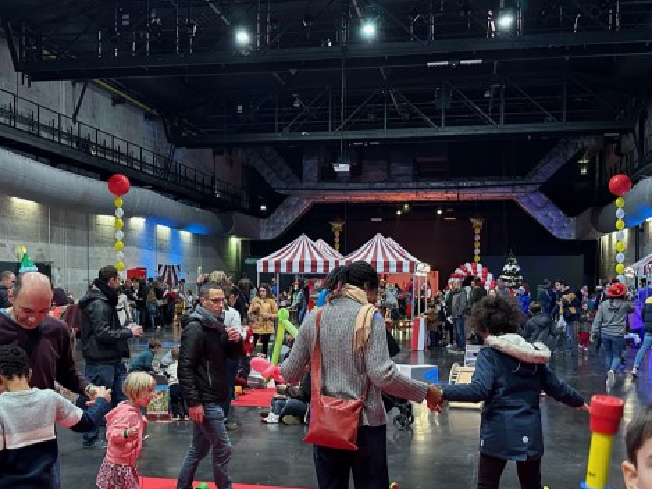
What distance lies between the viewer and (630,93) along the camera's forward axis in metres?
24.1

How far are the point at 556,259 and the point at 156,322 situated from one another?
15464mm

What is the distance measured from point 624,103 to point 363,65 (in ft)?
42.7

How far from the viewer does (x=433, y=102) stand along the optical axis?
90.9 feet

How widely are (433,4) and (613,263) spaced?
15.7 meters

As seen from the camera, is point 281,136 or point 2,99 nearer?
point 2,99

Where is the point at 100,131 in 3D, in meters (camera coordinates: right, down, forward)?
(-7.29, -3.63, 22.38)

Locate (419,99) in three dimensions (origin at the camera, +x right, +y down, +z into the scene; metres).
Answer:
(3.76, -5.86, 28.77)

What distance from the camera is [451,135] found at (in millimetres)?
22735

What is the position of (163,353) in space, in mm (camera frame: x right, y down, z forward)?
(-3467, 2332, 14488)

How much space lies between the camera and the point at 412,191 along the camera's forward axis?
31794mm

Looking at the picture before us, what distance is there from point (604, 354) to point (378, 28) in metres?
8.98

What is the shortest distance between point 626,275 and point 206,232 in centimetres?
1614

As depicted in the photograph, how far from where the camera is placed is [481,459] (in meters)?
3.68

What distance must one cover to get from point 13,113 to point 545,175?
2237cm

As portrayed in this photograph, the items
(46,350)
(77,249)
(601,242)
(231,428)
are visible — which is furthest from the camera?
(601,242)

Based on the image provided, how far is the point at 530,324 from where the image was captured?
11.7 meters

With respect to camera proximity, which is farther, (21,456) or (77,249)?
(77,249)

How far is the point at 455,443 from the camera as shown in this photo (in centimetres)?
713

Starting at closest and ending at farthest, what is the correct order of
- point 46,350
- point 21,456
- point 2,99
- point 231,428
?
point 21,456 < point 46,350 < point 231,428 < point 2,99

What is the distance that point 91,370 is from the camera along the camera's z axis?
6512 millimetres

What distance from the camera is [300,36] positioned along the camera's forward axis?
19.1 metres

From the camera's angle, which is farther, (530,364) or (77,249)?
(77,249)
